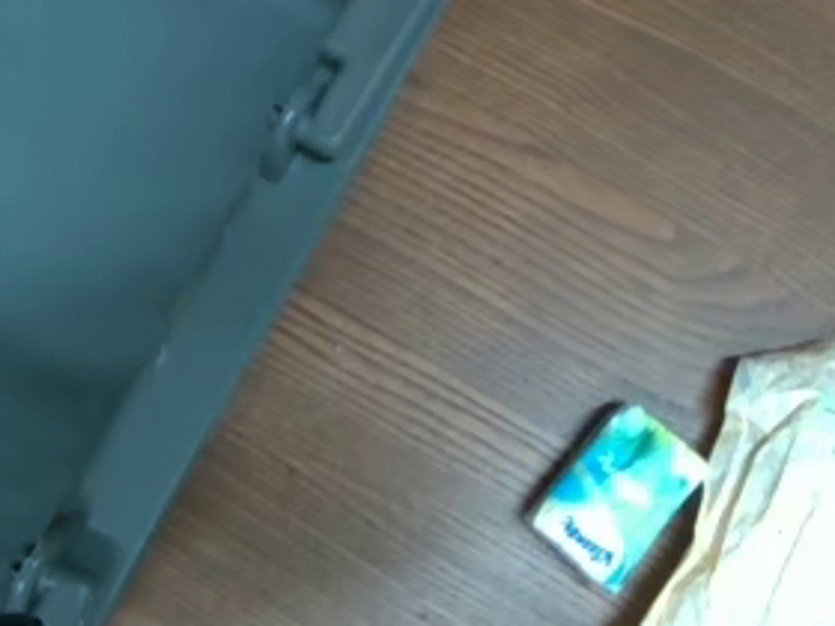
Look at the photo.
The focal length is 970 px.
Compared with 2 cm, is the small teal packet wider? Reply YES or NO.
YES

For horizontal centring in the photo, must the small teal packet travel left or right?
Left

